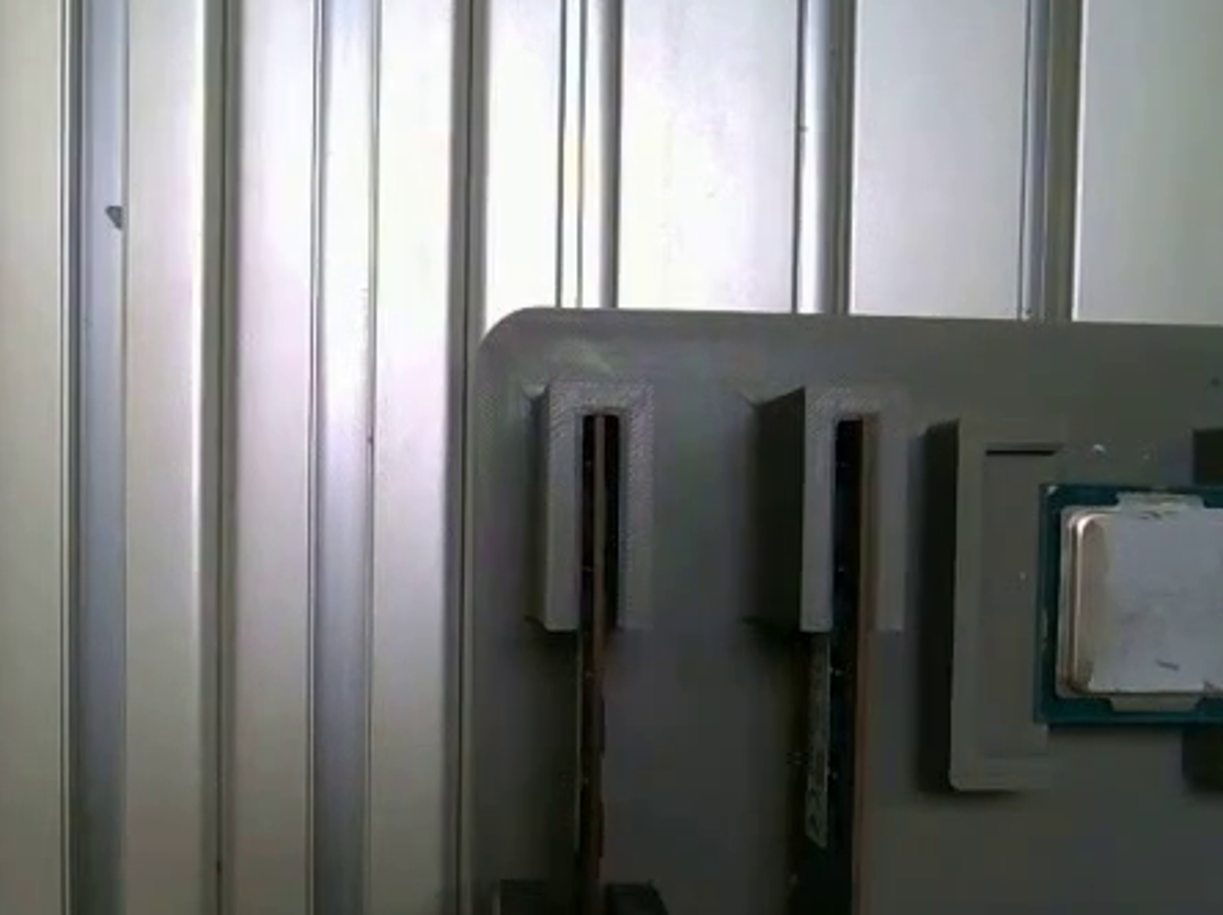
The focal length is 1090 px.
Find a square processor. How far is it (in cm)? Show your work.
Position in the image: (1150, 625)
Edge pixels: (1150, 720), (1154, 489)
Span in pixels = sqrt((1154 - 1150)**2 + (720 - 489)**2) = 231 px
True span ~ 3.6 cm
Distance = focal length * true span / span in pixels = 1090 * 3.6 / 231 = 17.0 cm
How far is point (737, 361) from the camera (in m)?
0.17
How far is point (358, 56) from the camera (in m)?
0.17
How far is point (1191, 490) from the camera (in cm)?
16.6
